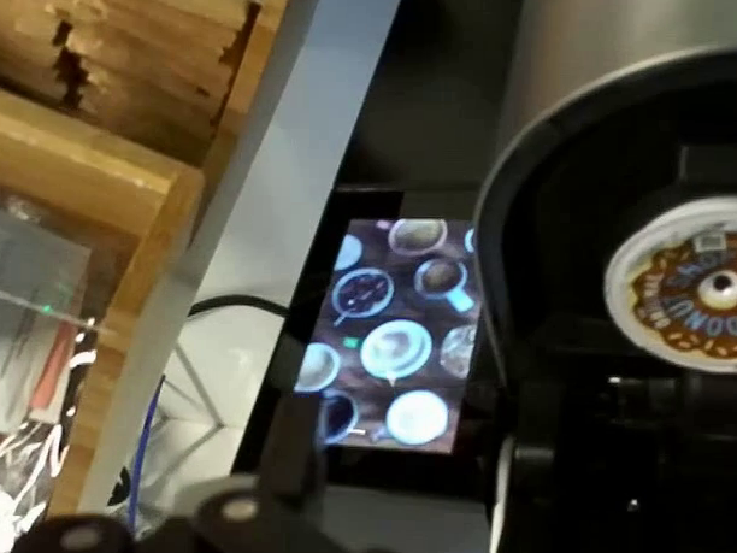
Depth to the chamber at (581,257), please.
From the viewpoint of this photo, the chamber at (581,257) is 217 mm away.
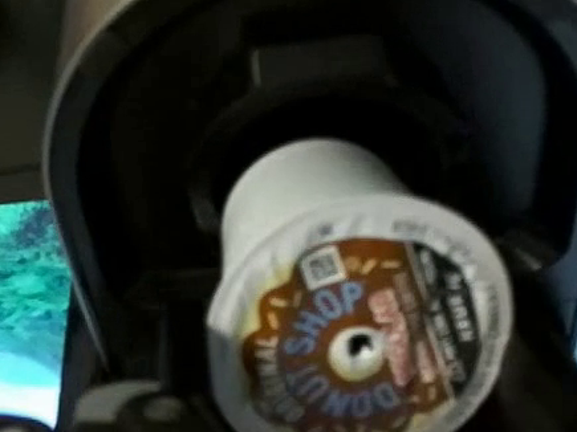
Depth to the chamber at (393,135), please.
From the viewpoint of this photo, the chamber at (393,135) is 202 mm away.
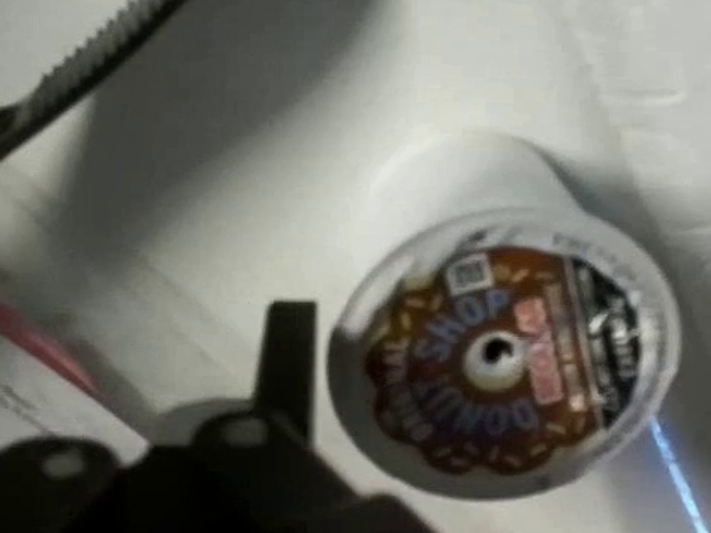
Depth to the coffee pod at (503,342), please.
From the viewpoint of this photo, the coffee pod at (503,342) is 160 mm away.
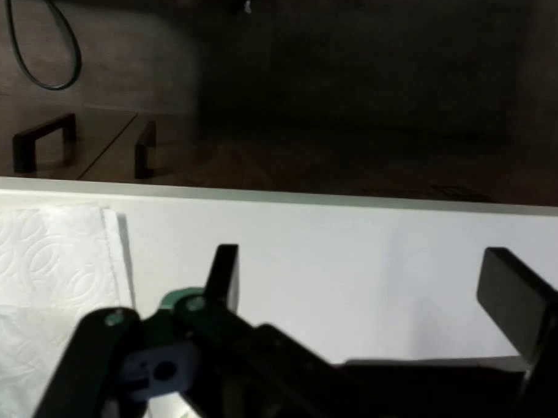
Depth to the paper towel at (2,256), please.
From the viewpoint of this photo, the paper towel at (2,256) is 324 mm away.
